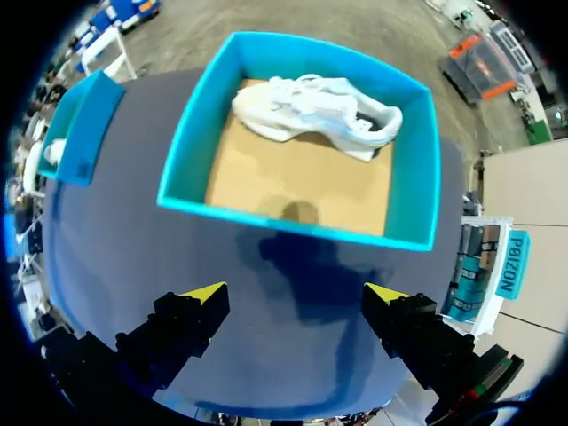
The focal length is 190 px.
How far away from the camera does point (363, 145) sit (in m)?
0.295

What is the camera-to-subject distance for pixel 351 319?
35.2 centimetres

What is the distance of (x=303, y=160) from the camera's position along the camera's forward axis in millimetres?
331

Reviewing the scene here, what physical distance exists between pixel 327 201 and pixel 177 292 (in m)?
0.355

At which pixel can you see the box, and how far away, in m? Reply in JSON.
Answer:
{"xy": [293, 223], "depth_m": 0.195}

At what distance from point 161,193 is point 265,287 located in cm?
24.3

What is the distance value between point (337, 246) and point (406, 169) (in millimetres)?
202

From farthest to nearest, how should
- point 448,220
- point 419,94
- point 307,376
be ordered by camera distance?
1. point 448,220
2. point 307,376
3. point 419,94

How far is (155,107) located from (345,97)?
425 millimetres

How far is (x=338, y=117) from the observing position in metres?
0.228

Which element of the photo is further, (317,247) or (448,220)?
(448,220)

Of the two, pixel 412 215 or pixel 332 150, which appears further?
pixel 332 150

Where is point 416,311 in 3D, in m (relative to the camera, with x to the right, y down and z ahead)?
(0.057, 0.045, 0.067)

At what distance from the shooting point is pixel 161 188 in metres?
0.174

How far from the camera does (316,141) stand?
333mm

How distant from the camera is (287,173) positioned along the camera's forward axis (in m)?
0.327

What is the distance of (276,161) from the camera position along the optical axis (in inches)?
12.78

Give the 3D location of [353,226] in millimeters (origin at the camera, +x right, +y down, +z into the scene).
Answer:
(109, 16, 344)
